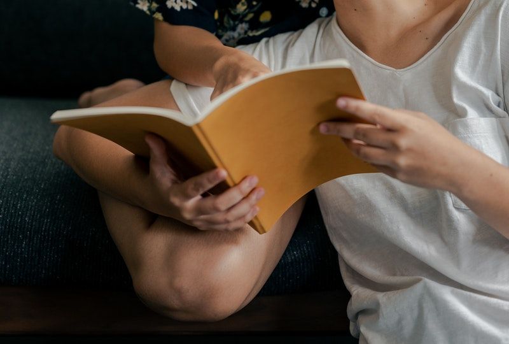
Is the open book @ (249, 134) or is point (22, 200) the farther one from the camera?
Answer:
Point (22, 200)
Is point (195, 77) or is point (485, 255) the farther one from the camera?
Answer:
Point (195, 77)
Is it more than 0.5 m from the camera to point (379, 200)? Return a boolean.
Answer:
True
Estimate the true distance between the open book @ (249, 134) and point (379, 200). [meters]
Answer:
0.263 m
